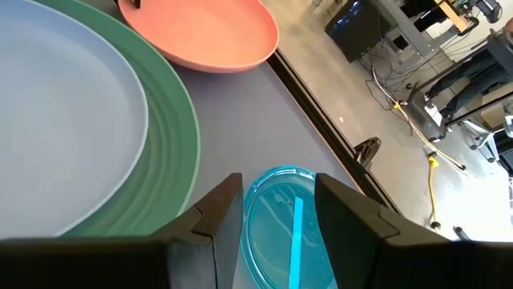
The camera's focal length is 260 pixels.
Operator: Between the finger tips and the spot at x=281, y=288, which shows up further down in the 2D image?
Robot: In the 2D image, the spot at x=281, y=288 appears further down.
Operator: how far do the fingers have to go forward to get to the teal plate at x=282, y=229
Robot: Estimated 5.3 inches.
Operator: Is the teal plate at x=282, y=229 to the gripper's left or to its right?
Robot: Easy: right.
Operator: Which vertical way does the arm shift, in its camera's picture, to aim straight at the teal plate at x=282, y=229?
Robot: That's a move down.
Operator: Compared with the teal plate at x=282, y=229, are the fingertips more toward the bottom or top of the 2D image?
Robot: The fingertips are nearer the top of the 2D image than the teal plate at x=282, y=229.
